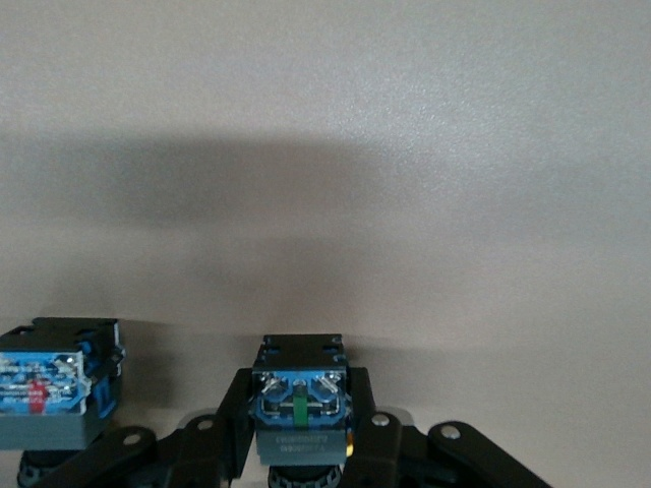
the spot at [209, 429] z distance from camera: 11 cm
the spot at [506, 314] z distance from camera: 16 cm
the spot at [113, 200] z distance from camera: 15 cm
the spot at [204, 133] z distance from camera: 14 cm
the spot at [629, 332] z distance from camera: 16 cm
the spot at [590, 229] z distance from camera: 15 cm
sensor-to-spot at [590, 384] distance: 17 cm
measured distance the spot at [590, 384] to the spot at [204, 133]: 19 cm
